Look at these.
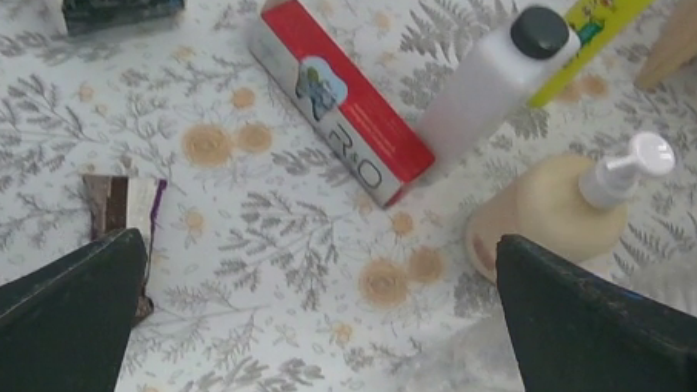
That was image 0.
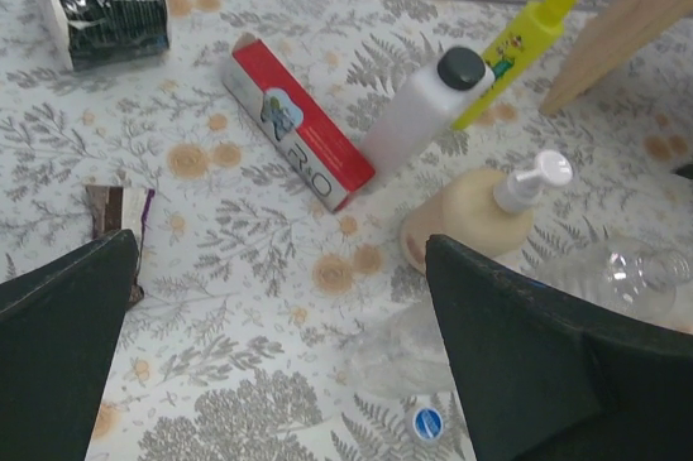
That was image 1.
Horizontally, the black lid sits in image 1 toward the right.
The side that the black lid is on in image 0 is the right.
